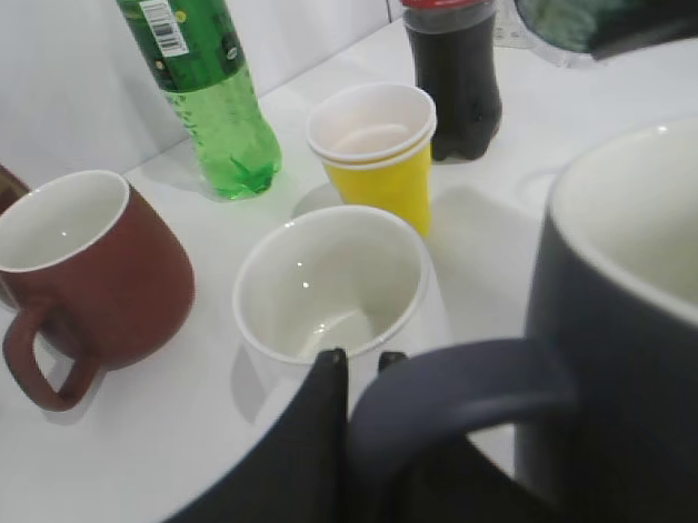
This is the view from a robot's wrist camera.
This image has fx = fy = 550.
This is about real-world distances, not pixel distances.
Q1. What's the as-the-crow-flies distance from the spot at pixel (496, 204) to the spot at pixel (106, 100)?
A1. Close to 31.0 centimeters.

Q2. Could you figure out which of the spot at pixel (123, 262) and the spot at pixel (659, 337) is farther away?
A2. The spot at pixel (123, 262) is more distant.

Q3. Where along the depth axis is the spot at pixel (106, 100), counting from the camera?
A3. It's roughly 42.9 centimeters from the lens.

